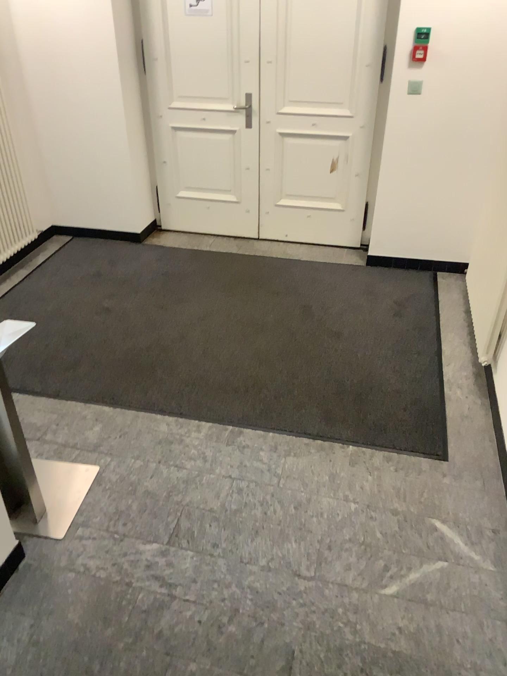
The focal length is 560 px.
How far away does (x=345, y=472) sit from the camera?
2.60 m

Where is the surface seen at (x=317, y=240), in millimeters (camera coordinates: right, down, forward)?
(532, -746, 4633)

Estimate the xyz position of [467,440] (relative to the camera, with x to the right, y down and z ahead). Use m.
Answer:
(1.06, 0.54, 2.77)

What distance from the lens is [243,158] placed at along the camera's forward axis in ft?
14.6

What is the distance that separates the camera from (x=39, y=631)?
6.48 ft

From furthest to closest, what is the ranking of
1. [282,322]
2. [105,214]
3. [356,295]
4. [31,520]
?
[105,214] → [356,295] → [282,322] → [31,520]

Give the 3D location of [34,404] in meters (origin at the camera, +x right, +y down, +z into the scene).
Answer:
(-1.18, 0.40, 3.04)

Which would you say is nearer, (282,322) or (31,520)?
(31,520)

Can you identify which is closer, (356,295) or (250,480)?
(250,480)

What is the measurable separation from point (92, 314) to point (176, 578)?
2099 millimetres

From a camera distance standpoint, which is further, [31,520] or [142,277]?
[142,277]

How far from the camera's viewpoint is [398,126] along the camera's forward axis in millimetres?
3750

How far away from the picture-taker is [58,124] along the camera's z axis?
4305 millimetres

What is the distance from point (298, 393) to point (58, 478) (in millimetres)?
1298

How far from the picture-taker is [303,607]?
2.05m

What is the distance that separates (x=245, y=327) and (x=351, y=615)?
6.49 ft

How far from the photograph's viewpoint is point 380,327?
3.64 m

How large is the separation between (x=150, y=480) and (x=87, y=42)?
3114 millimetres

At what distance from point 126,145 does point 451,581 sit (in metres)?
3.69

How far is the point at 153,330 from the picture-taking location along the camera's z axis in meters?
3.62

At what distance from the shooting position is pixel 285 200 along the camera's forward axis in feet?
14.9

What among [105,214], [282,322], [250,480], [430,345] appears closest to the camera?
[250,480]

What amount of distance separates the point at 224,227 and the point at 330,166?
103 cm
